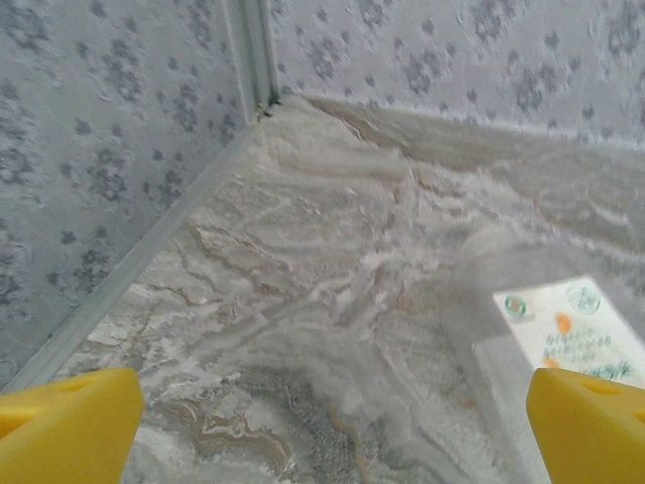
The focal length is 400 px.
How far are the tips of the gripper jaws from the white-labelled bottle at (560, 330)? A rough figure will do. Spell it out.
Six inches
